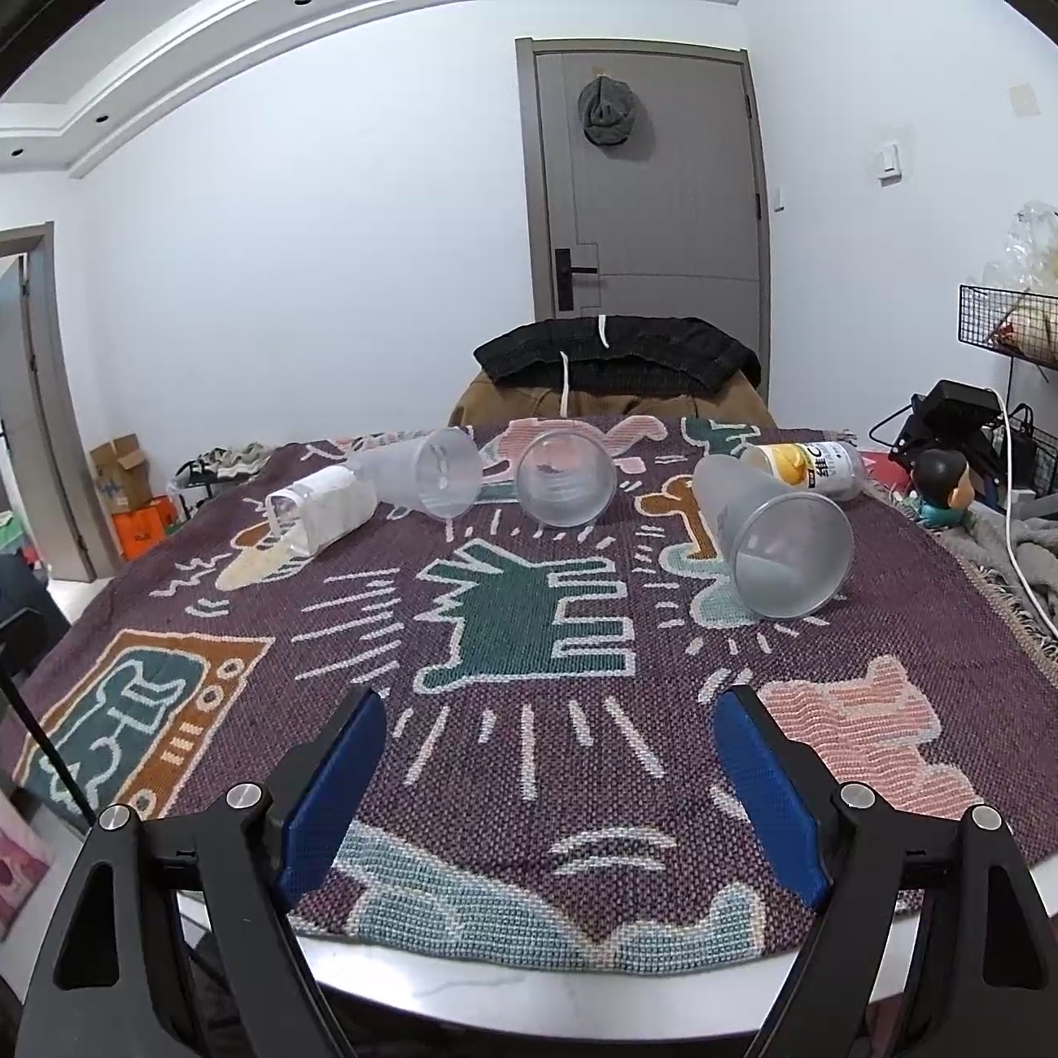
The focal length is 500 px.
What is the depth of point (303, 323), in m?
1.698
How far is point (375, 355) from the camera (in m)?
1.774
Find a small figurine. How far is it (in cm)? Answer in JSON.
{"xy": [941, 475], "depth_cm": 35.9}
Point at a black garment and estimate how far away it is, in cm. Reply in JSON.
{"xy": [652, 358], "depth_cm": 77.8}
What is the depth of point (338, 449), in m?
0.655
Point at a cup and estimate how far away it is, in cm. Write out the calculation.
Position in the image: (435, 472)
Endpoints: (407, 440), (429, 515)
Size in pixels = sqrt((429 - 407)^2 + (515 - 440)^2) = 78 px
Actual size: about 7.3 cm
Depth = focal length * actual size / size in pixels = 500 * 7.3 / 78 = 46.8 cm
